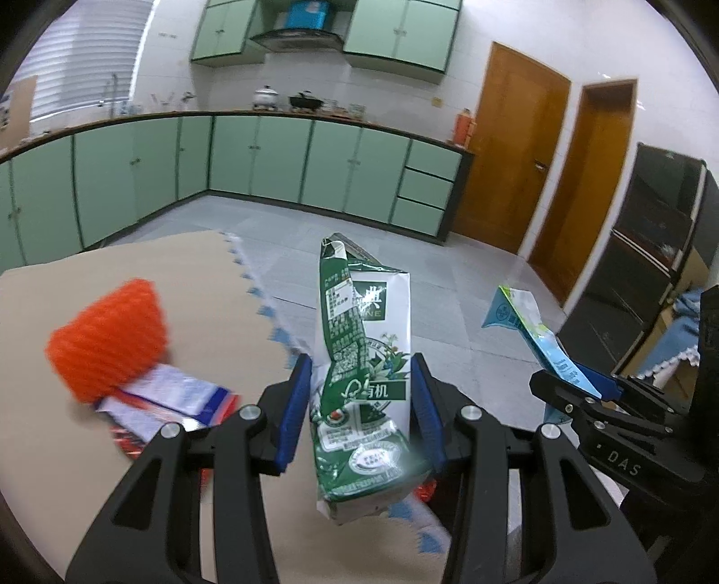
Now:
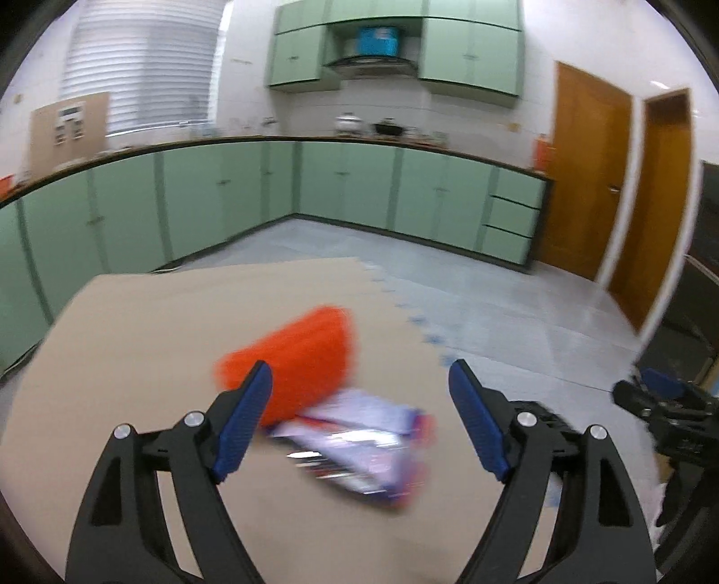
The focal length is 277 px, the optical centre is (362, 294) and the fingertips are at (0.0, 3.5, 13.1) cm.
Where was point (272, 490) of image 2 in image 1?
[95, 462]
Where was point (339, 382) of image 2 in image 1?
[156, 357]
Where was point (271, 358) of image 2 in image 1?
[75, 334]
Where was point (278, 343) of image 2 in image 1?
[81, 320]
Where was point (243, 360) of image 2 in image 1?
[60, 336]
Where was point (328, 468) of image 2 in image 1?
[135, 445]
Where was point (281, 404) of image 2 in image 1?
[97, 380]
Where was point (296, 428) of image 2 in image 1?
[115, 403]
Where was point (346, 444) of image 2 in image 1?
[147, 421]
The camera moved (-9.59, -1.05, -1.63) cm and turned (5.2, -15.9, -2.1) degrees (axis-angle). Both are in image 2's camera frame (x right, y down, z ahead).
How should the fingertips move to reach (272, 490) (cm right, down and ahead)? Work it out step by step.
In image 1: (95, 462)
Lens distortion: too large to triangulate
Depth ≈ 14.3 cm
Right of the camera ≈ -6.0 cm
Down from the camera ≈ 13.1 cm
From the fingertips = (right, down, depth) − fingertips = (-6.0, 13.1, 14.3) − (0.0, 3.5, 13.1) = (-6.0, 9.6, 1.2) cm
Between the fingers? no
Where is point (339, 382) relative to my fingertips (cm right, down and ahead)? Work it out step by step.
In image 1: (156, 357)
Lens distortion: too large to triangulate
Depth ≈ 21.3 cm
Right of the camera ≈ -1.8 cm
Down from the camera ≈ 7.1 cm
From the fingertips = (right, down, depth) − fingertips = (-1.8, 7.1, 21.3) − (0.0, 3.5, 13.1) = (-1.8, 3.6, 8.2) cm
Between the fingers? no
